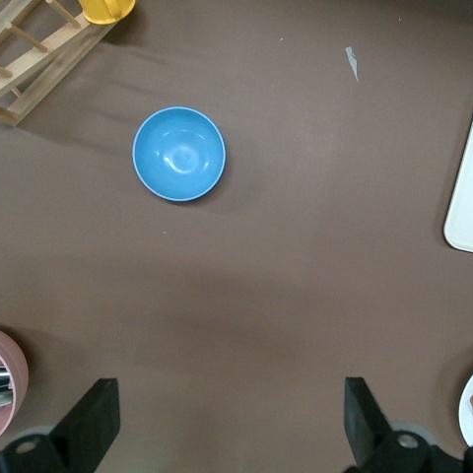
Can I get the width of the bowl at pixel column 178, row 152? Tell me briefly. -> Around 133 mm, I'd say.
